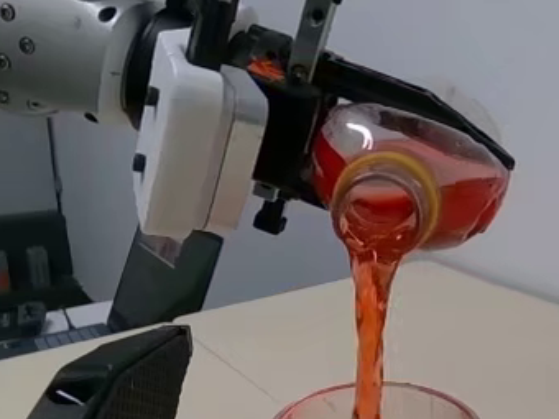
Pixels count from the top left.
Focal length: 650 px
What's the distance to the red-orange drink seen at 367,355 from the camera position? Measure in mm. 214 mm
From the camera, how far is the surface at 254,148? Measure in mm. 186 mm
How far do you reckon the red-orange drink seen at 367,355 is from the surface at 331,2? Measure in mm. 116 mm
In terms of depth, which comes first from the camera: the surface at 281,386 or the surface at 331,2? the surface at 331,2
